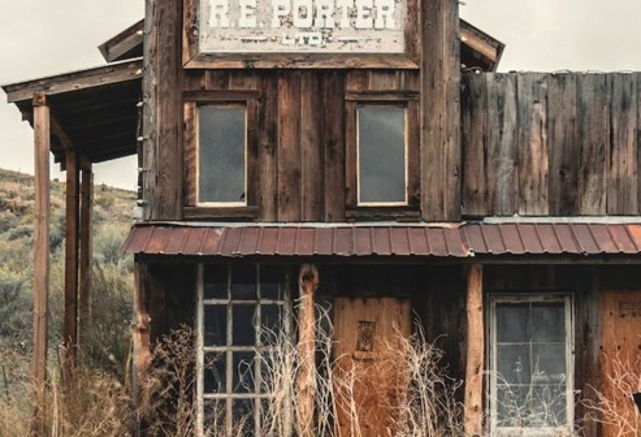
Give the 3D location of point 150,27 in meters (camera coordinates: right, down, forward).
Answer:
(-2.06, -2.31, 14.15)

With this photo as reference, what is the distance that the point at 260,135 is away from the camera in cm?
1398

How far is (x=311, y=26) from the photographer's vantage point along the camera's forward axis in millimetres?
14097

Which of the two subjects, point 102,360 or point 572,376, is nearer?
point 572,376

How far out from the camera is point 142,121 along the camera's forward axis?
14.4m

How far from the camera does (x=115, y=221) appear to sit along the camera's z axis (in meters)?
38.3

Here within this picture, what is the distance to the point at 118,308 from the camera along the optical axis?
17798 mm

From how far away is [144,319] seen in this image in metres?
13.0

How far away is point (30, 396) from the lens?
12454mm

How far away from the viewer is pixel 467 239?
520 inches

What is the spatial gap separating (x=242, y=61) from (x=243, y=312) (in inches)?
119

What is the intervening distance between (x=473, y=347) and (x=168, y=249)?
141 inches

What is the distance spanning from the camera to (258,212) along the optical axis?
545 inches

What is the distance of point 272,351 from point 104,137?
197 inches

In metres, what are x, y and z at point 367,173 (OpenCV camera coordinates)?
(0.57, -0.55, 14.04)

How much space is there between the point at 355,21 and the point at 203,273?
3585 mm

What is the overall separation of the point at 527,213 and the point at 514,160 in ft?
2.27

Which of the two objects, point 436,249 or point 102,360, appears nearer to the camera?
point 436,249

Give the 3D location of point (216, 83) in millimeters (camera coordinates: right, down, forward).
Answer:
(-1253, -1628, 14058)

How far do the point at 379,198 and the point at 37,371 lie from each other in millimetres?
4420
